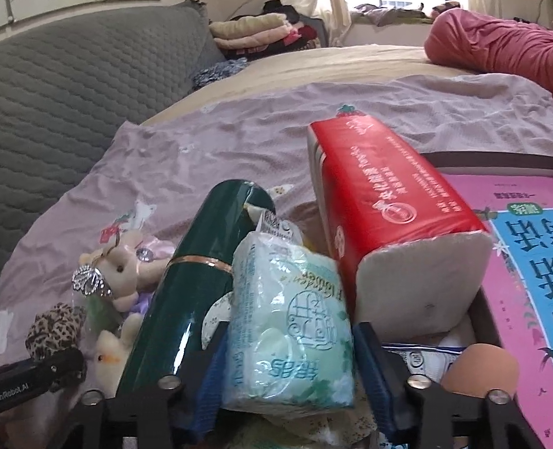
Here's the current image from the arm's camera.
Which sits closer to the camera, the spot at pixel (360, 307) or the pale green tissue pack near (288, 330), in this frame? The pale green tissue pack near (288, 330).
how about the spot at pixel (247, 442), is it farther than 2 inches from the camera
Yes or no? Yes.
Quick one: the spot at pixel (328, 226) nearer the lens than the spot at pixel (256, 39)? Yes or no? Yes.
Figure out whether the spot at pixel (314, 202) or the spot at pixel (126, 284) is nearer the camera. The spot at pixel (126, 284).
